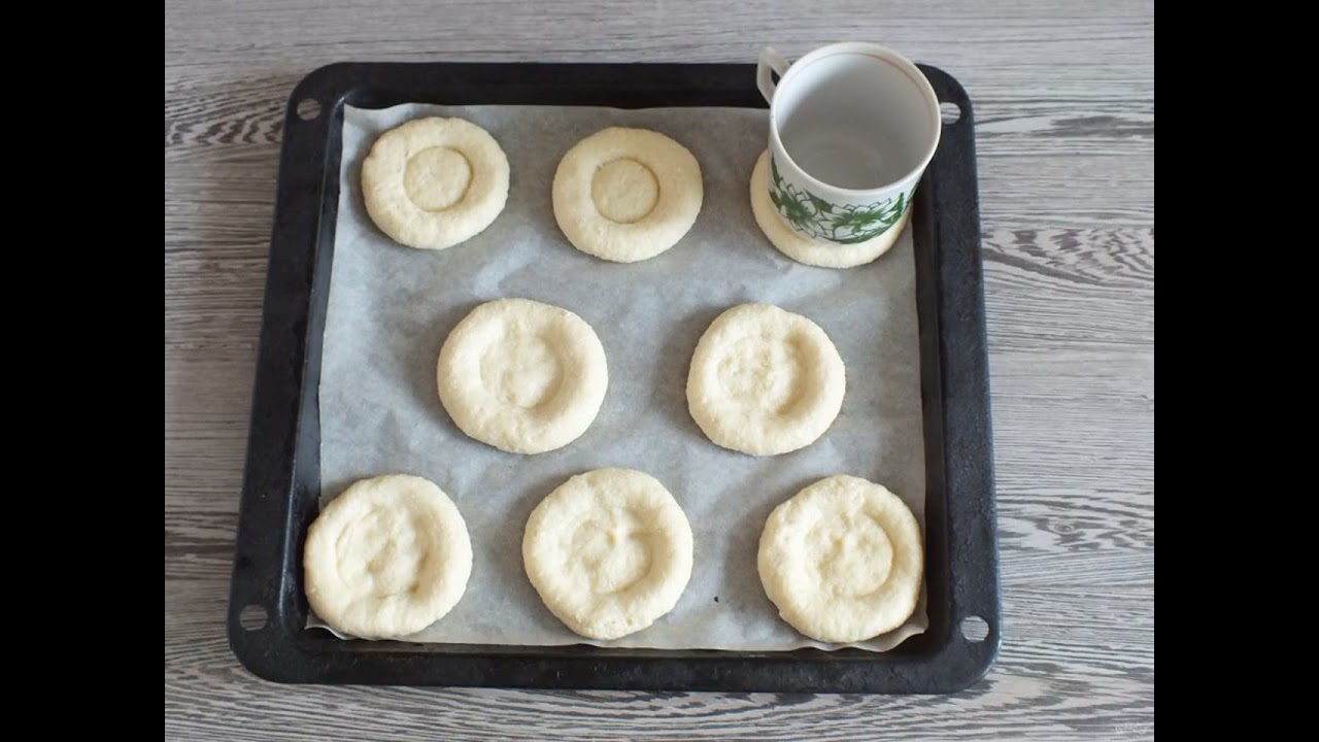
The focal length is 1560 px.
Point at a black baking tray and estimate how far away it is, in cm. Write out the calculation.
Location: (598, 666)
Endpoints: (260, 365), (988, 465)
Span in the image = √((988 - 260)² + (465 - 365)²) = 735 px
True span ≈ 40.7 cm
Depth = focal length × true span / span in the image = 1560 × 40.7 / 735 = 86.4 cm
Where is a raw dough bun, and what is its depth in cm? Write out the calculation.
Location: (608, 552)
Endpoints: (568, 626), (650, 477)
Span in the image = √((650 - 568)² + (626 - 477)²) = 170 px
True span ≈ 9.4 cm
Depth = focal length × true span / span in the image = 1560 × 9.4 / 170 = 86.3 cm
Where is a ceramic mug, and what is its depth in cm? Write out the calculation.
Location: (846, 140)
Endpoints: (841, 243), (851, 42)
Span in the image = √((851 - 841)² + (243 - 42)²) = 201 px
True span ≈ 11.2 cm
Depth = focal length × true span / span in the image = 1560 × 11.2 / 201 = 86.9 cm
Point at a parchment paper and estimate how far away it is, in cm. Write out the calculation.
Location: (639, 360)
Endpoints: (333, 296), (923, 454)
Span in the image = √((923 - 333)² + (454 - 296)²) = 611 px
True span ≈ 35.1 cm
Depth = focal length × true span / span in the image = 1560 × 35.1 / 611 = 89.6 cm
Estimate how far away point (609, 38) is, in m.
0.968
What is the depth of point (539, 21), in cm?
97.0
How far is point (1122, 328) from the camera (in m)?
0.920
